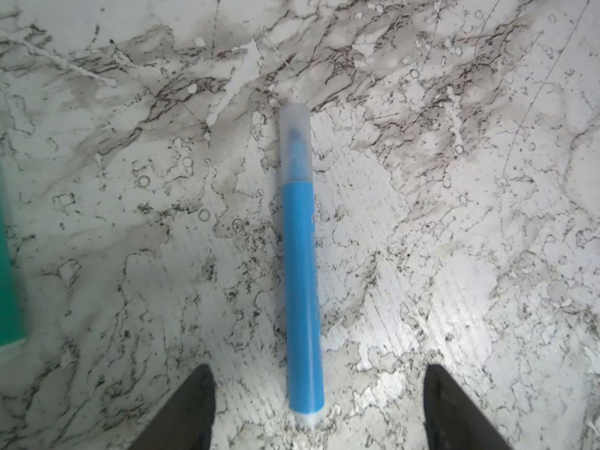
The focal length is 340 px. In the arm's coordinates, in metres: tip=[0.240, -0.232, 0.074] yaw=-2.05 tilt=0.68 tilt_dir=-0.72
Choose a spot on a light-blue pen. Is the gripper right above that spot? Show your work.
Light-blue pen: at (306, 385)
Spot straight below the gripper: (292, 335)
Offset right in the picture ≈ 0.005 m
Offset up in the picture ≈ -0.019 m
Picture right, in the arm's axes = (cos(yaw), sin(yaw)) = (cos(-2.05), sin(-2.05)) = (-0.461, -0.887)
Picture up, in the arm's axes = (-sin(yaw), cos(yaw)) = (0.887, -0.461)
Move = offset right · picture right + offset up · picture up = 0.005 · (-0.461, -0.887) + (-0.019) · (0.887, -0.461) = (-0.019, 0.004) m
New position = tip + move = (0.240, -0.232) + (-0.019, 0.004) = (0.221, -0.228) m
Length of the move = √((-0.019)² + 0.004²) = 0.019 m
Lined up (within 0.02 m)? 0.019 < 0.02, so yes
